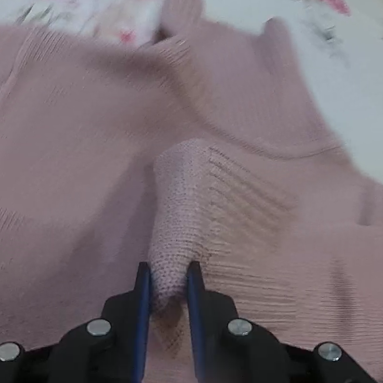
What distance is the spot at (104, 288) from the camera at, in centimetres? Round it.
about 13 centimeters
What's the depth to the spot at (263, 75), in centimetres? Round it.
about 24 centimeters
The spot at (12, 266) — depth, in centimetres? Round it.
about 12 centimeters
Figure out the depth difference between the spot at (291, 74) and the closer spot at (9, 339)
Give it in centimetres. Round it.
about 14 centimeters
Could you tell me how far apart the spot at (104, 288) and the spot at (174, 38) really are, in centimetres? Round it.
about 15 centimeters
